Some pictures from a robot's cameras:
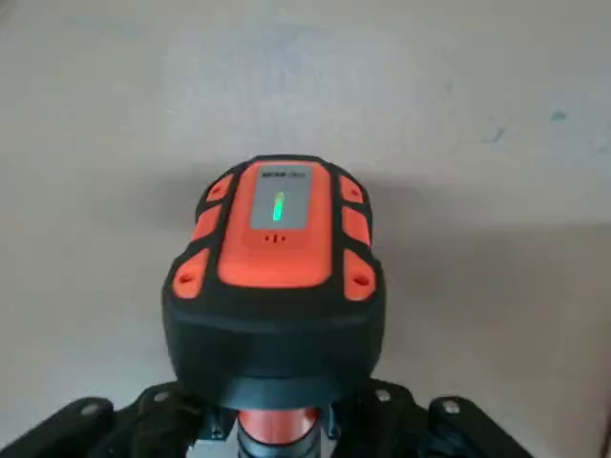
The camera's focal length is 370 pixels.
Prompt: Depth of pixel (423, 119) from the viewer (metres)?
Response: approximately 0.197 m

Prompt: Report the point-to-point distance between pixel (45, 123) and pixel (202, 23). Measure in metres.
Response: approximately 0.102 m

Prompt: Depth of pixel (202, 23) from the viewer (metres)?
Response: approximately 0.188 m

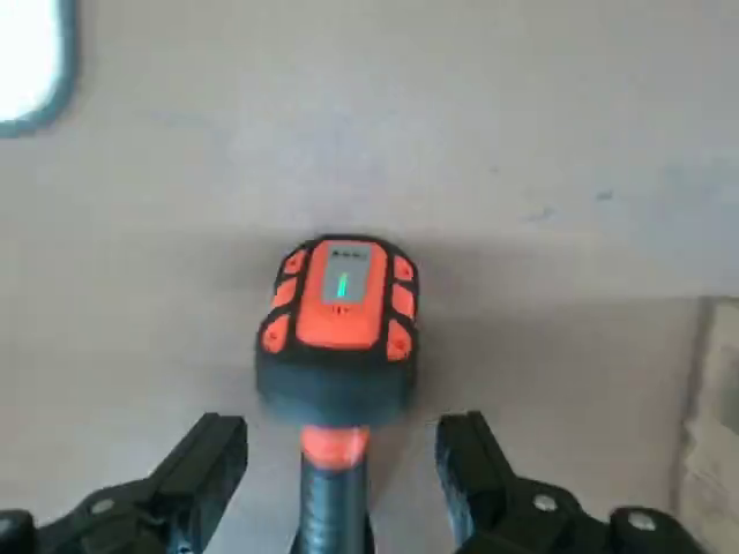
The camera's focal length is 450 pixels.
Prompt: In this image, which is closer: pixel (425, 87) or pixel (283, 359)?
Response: pixel (283, 359)

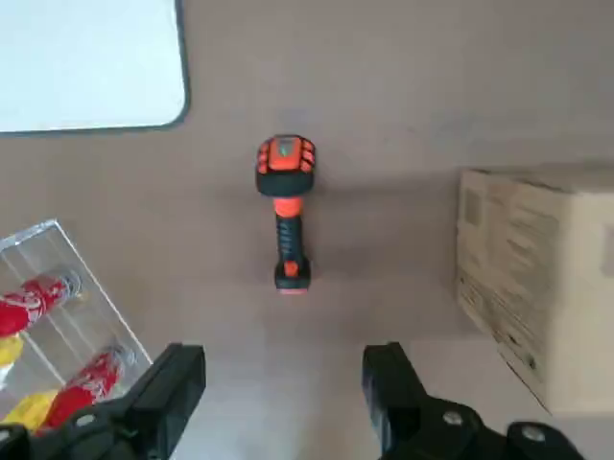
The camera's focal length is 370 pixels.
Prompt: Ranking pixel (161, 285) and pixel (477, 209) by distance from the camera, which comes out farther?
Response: pixel (161, 285)

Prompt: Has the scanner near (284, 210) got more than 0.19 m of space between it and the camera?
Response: yes

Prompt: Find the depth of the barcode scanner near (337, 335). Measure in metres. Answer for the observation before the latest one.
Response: approximately 0.177 m

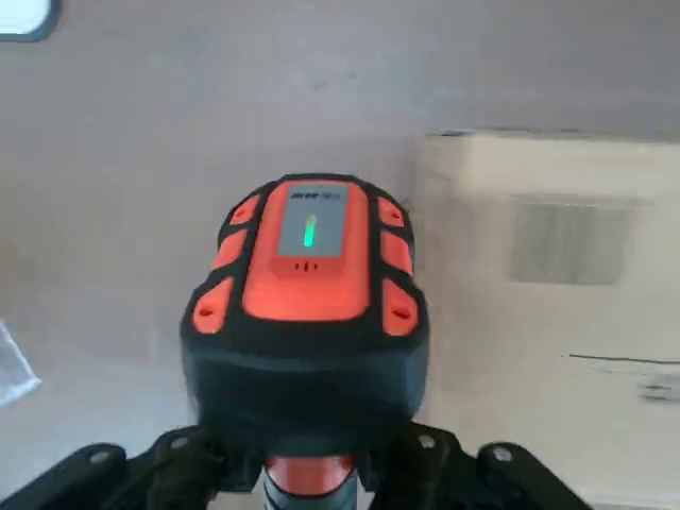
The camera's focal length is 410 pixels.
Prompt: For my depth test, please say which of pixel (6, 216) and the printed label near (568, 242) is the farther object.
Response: pixel (6, 216)

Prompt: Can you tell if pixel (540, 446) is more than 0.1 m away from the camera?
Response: yes

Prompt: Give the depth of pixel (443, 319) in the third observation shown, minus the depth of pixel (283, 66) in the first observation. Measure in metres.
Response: 0.372 m

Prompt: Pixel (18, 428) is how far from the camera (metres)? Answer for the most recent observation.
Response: approximately 0.556 m

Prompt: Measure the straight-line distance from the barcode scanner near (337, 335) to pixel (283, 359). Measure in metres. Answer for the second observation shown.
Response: approximately 0.023 m

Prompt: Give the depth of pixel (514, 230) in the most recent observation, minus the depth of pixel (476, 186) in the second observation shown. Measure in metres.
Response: -0.053 m

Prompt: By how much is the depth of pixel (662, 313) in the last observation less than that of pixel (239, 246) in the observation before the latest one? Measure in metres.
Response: 0.341 m

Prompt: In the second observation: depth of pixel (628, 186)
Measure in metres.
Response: approximately 0.247 m

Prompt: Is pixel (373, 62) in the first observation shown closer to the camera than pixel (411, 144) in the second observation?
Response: yes

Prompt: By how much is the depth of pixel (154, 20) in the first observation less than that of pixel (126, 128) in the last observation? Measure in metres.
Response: 0.240 m

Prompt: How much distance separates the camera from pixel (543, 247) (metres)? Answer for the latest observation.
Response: approximately 0.194 m

